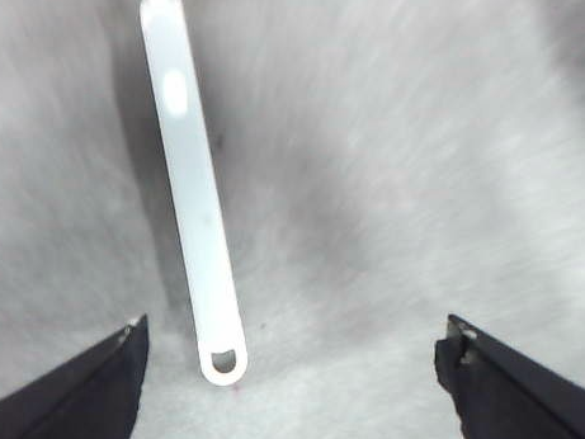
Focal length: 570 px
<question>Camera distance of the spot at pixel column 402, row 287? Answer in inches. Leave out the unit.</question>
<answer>10.9</answer>
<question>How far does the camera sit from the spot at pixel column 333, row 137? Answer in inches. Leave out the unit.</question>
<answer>11.3</answer>
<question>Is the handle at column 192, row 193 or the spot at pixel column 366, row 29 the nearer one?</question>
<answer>handle at column 192, row 193</answer>
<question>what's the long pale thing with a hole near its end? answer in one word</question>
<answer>handle</answer>
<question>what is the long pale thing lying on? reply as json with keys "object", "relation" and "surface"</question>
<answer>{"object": "long pale thing", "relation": "on", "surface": "soft grey surface"}</answer>
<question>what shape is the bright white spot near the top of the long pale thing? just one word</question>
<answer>oval</answer>
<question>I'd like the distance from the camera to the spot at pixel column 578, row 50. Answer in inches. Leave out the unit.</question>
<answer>13.1</answer>
